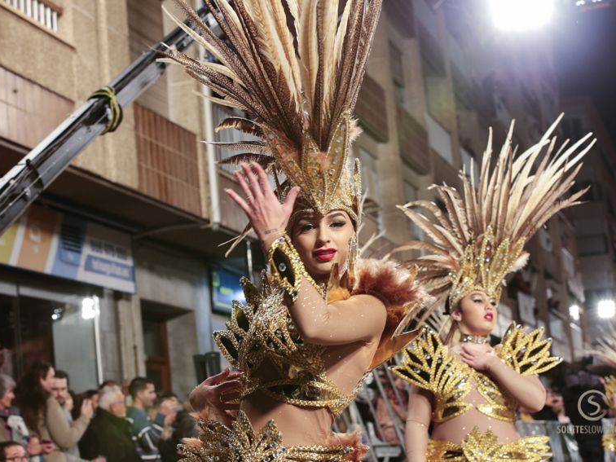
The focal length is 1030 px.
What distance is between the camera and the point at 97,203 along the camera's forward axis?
38.0 feet

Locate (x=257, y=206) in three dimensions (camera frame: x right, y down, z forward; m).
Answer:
(-0.16, -0.08, 3.32)

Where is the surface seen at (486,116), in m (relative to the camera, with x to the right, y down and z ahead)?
(5.30, -3.40, 30.64)

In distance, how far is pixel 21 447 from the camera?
268 inches

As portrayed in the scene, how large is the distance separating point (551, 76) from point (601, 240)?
9.88m

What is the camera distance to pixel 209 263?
581 inches

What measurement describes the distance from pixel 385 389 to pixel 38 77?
5694 millimetres

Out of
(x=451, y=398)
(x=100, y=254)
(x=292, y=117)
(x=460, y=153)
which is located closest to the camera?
(x=292, y=117)

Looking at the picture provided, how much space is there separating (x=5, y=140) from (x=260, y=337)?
20.5 feet

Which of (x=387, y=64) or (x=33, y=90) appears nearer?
(x=33, y=90)

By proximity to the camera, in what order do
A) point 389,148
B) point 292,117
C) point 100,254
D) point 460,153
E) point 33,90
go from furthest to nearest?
point 460,153
point 389,148
point 100,254
point 33,90
point 292,117

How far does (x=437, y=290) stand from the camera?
6.33 metres

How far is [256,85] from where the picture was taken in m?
3.68

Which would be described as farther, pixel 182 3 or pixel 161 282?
pixel 161 282

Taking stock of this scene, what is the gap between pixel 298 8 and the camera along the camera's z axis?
388cm

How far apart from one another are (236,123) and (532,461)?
258 centimetres

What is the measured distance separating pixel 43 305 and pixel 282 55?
26.0 ft

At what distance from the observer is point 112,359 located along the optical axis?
39.3ft

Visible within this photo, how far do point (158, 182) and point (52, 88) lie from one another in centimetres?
211

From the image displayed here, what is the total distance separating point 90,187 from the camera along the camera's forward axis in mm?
10976

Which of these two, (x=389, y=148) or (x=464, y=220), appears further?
(x=389, y=148)

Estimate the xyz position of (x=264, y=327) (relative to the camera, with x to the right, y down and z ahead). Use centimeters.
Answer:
(-15, 34, 356)

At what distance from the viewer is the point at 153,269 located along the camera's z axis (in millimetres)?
13303
